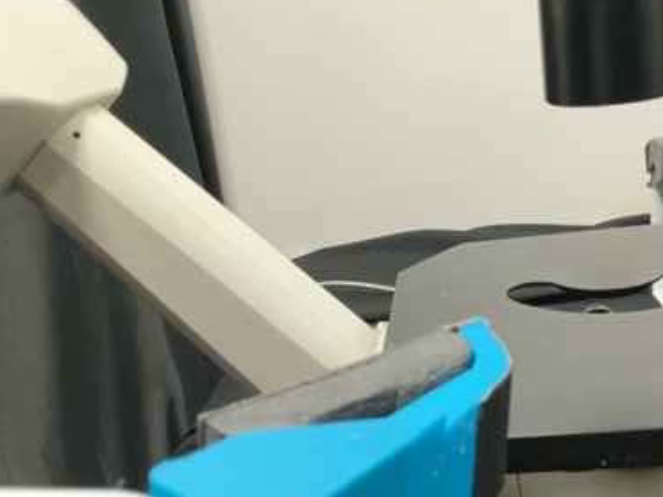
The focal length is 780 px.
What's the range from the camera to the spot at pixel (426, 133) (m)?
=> It's roughly 1.094 metres from the lens.
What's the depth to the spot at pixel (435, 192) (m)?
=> That's 1.117 metres.
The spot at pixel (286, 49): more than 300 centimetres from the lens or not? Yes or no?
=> no
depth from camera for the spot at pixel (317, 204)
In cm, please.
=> About 116.8 centimetres.
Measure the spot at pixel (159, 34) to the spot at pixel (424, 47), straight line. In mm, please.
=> Just about 369 millimetres.
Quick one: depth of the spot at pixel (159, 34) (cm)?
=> It's about 111.2 centimetres away.
